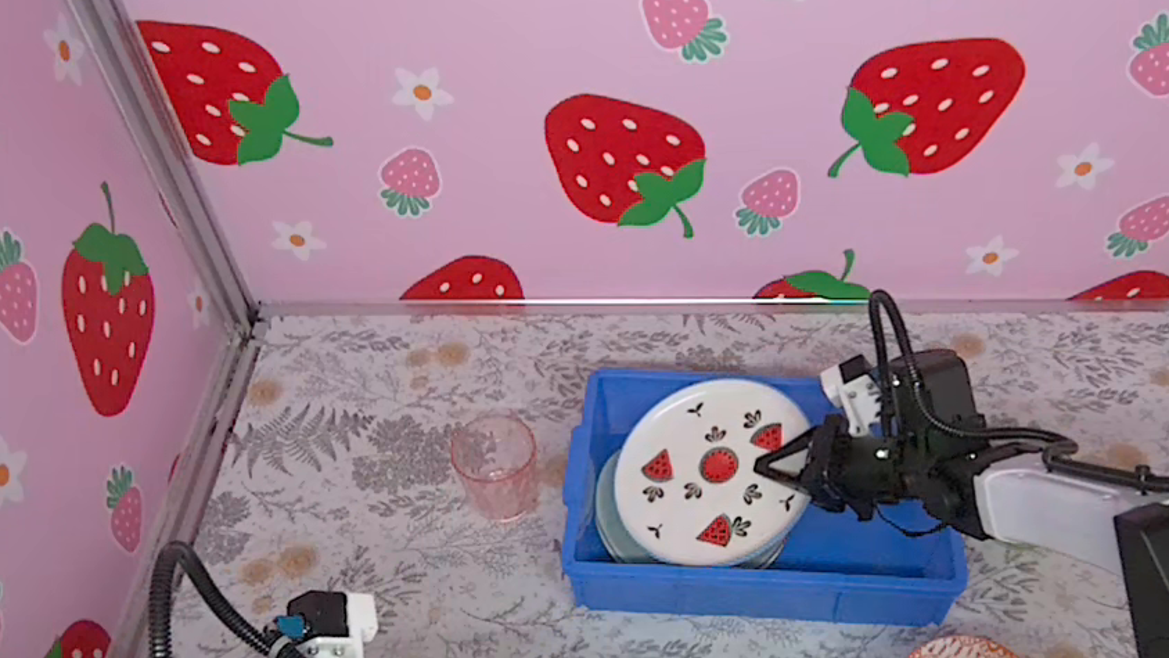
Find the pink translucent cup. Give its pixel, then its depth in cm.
(496, 459), 109.1 cm
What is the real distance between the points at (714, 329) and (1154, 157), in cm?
52.8
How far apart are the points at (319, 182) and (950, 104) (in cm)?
69.3
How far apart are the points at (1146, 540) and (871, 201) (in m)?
0.676
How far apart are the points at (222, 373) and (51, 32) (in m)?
0.447
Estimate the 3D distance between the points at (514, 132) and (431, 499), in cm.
40.5
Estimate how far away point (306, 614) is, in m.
0.624
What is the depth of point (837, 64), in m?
1.034
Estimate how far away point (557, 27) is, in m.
0.995
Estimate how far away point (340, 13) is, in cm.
98.1
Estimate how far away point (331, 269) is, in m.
1.239
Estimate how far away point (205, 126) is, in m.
1.081
